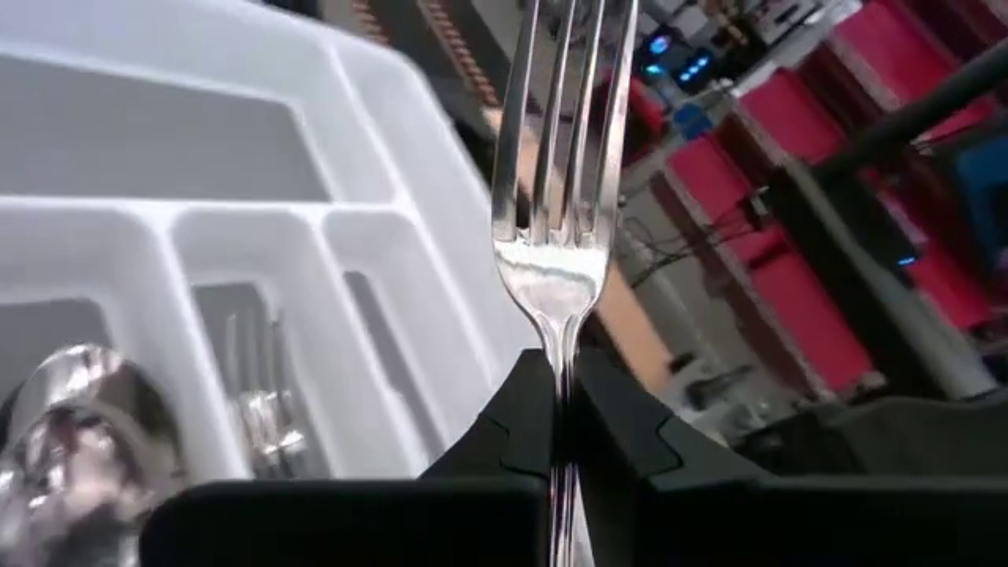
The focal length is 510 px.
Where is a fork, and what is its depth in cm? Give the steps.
Pixel: (552, 260)
Edges: (500, 274), (603, 284)
Span in pixels = √((603 - 500)² + (284 - 274)²) = 103 px
Real span ≈ 2.1 cm
Depth = focal length × real span / span in pixels = 510 × 2.1 / 103 = 10.4 cm
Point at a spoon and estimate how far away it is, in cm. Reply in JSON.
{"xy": [85, 418], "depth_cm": 13.8}
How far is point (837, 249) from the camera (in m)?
0.663
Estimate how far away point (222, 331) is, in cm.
20.2
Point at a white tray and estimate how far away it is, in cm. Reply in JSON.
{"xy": [237, 163], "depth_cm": 25.6}
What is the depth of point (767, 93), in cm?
181.8
